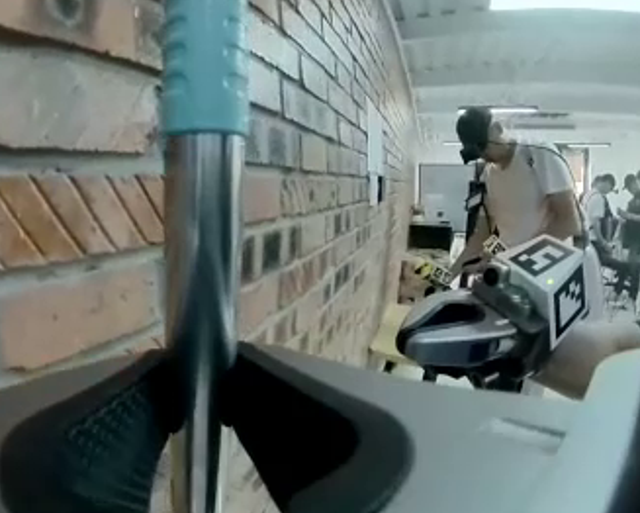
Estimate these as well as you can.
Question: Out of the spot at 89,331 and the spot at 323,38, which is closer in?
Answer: spot at 89,331

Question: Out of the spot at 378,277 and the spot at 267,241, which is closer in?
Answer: spot at 267,241

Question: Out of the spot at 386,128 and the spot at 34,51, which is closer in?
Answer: spot at 34,51

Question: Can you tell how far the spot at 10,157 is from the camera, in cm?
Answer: 8.0

